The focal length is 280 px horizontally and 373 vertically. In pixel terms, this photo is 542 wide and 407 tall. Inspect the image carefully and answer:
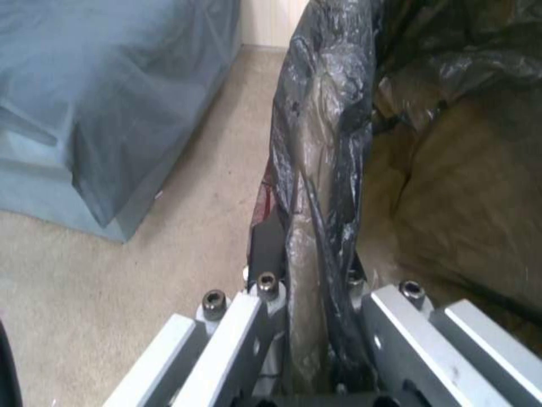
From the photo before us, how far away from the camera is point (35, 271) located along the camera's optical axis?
0.591 meters

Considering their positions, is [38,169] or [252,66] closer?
[38,169]

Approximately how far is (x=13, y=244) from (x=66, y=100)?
1.353ft

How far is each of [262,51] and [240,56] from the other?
8.9 centimetres

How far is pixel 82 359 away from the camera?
496 millimetres

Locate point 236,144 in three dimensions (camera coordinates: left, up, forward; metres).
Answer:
(0.098, 0.141, 0.820)

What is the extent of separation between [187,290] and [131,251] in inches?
6.35

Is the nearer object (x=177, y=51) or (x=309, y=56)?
(x=309, y=56)

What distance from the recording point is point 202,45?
27.93 inches

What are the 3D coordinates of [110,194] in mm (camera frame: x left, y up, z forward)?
(277, 18, 479)

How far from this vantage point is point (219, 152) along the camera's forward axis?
80.3cm

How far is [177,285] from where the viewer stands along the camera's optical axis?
572mm

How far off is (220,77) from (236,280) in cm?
47.7

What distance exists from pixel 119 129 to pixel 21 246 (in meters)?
0.380

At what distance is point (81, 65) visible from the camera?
0.434 m

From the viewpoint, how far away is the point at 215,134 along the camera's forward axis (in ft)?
2.781

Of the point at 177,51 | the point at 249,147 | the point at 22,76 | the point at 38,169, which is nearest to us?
the point at 22,76

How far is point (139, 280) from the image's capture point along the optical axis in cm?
58.1

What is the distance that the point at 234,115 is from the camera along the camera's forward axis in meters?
0.899

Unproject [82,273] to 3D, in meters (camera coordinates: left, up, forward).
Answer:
(0.399, -0.103, 0.586)

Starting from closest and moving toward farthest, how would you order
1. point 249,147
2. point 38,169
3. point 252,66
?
point 38,169 → point 249,147 → point 252,66

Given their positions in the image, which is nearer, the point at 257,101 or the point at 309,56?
the point at 309,56

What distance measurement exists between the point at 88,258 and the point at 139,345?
0.709ft
